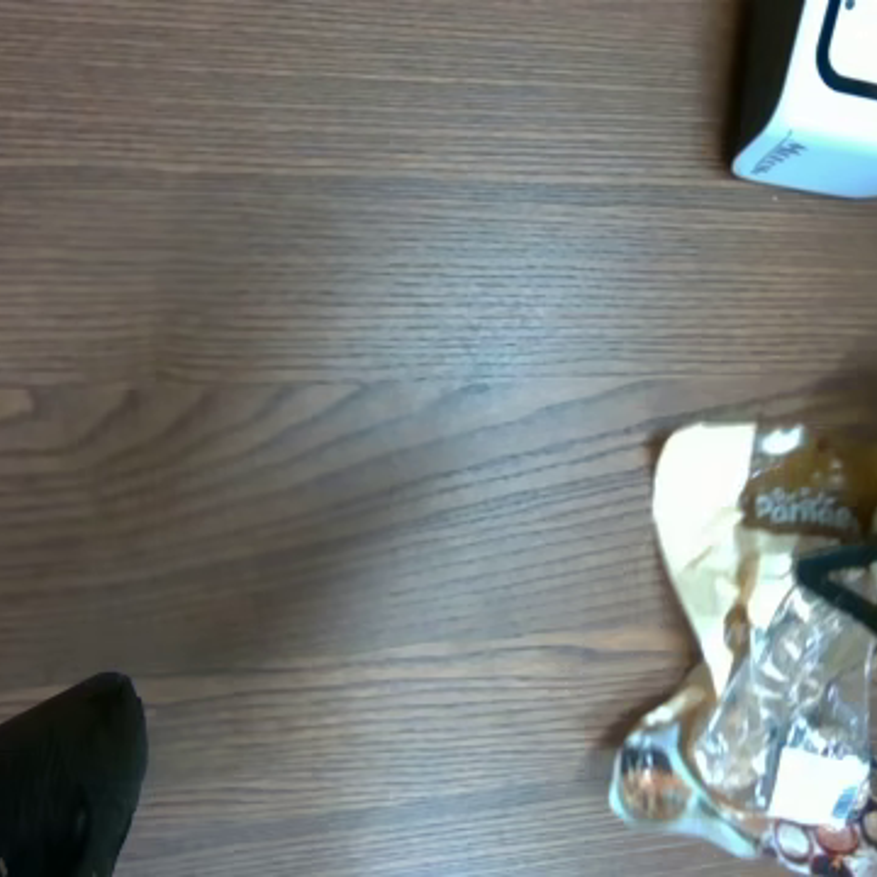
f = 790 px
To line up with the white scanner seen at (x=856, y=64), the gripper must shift right.
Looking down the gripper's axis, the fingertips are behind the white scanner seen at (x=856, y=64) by 29 cm.
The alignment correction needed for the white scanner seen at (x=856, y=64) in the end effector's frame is 13 cm right and 7 cm up.
